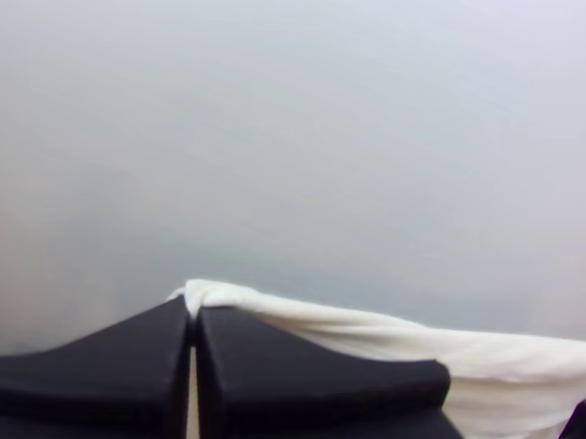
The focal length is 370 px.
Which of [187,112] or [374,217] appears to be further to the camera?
[374,217]

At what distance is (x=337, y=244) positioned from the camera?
548 mm

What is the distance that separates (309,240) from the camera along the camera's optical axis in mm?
541

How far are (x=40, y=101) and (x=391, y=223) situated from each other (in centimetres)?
54.5

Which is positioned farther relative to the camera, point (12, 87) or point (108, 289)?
point (108, 289)

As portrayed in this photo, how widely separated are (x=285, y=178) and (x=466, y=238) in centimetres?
32.2

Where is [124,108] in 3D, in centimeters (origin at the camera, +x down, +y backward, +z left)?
(-15.1, -44.2, 21.9)

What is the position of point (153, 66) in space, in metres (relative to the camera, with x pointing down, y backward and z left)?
(-0.201, -0.426, 0.172)

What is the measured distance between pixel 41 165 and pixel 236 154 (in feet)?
0.973

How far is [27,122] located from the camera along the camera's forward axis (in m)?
0.428

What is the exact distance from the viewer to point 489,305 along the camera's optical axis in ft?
2.052

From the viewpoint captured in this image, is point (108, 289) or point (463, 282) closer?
point (108, 289)

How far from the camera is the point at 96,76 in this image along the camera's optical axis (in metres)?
0.420

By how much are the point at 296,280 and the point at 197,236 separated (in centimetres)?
16.5

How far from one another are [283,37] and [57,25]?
31.2 cm

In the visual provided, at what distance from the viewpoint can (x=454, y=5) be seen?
0.428 metres

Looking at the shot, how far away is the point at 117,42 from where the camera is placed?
407mm

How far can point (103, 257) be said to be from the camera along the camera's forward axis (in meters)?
0.519

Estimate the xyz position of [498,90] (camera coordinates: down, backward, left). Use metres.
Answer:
(-0.183, -0.481, -0.326)

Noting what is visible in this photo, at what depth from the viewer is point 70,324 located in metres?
0.560

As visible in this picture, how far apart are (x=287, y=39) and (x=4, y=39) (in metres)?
0.413
